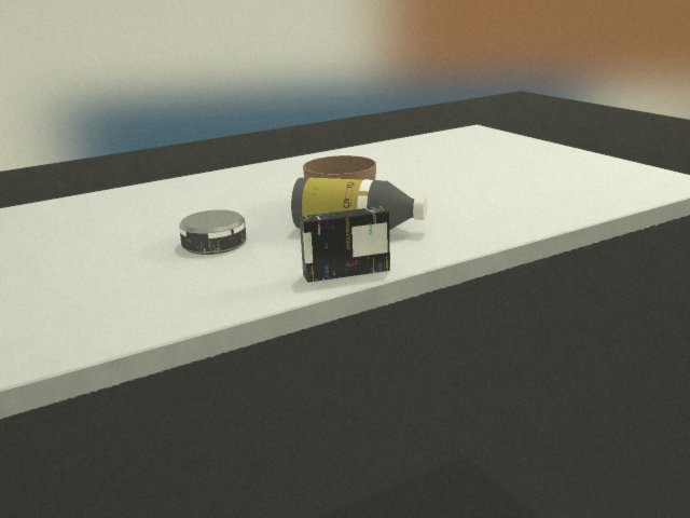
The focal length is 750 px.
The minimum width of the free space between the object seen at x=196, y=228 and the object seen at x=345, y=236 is 129 millimeters.
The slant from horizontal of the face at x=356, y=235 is 90 degrees.
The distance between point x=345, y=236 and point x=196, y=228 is 211 millimeters.
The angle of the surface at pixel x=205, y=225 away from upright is 88 degrees.
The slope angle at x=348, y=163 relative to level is 86 degrees.
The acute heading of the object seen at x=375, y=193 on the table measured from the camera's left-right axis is 16 degrees.
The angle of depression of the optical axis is 22 degrees.
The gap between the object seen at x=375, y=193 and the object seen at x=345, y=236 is 82 millimeters.
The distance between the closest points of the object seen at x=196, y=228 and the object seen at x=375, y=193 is 63 millimeters.
